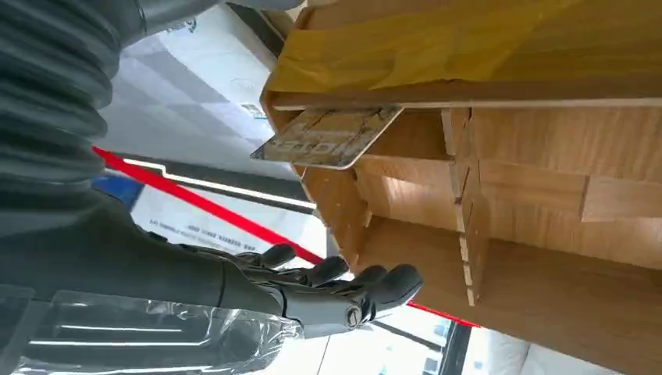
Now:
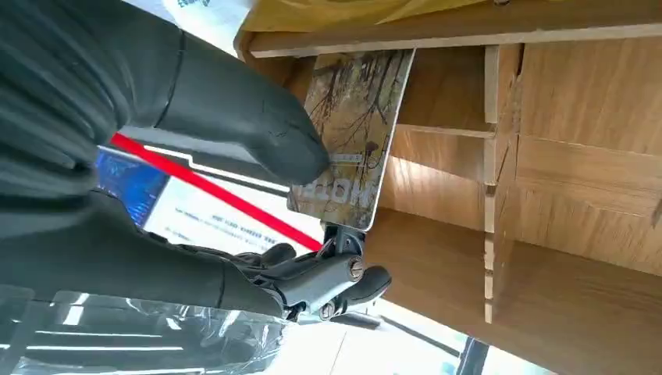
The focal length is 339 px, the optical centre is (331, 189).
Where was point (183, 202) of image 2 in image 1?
[158, 212]
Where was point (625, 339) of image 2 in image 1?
[573, 314]
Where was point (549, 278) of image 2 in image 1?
[513, 268]
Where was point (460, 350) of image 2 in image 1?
[442, 343]
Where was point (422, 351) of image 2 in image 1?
[405, 349]
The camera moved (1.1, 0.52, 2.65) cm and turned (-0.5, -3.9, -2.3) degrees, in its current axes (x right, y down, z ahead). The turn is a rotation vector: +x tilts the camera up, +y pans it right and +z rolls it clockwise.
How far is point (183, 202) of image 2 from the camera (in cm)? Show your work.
In image 1: (158, 212)
Lens distortion: small
Without the rotation = (158, 212) rotated by (0.5, 3.9, 2.3) degrees = (186, 202)
Shift in x = 186 - 183 = 3 px, too small to triangulate
Depth by eye ≈ 453.7 cm
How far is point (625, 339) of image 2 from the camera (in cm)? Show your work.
In image 1: (573, 314)
Lens distortion: small
Without the rotation = (573, 314) rotated by (0.5, 3.9, 2.3) degrees = (603, 328)
Shift in x = 603 - 625 = -22 px
Pixels from centre = 603 - 331 = 272 px
Depth = (focal length * move right - pixels from centre * move ahead) / shift = (339 * 1.1 - 272 * 2.65) / (-22) = (372.9 - 720.8) / (-22) = -347.9 / (-22) = 15.8 cm
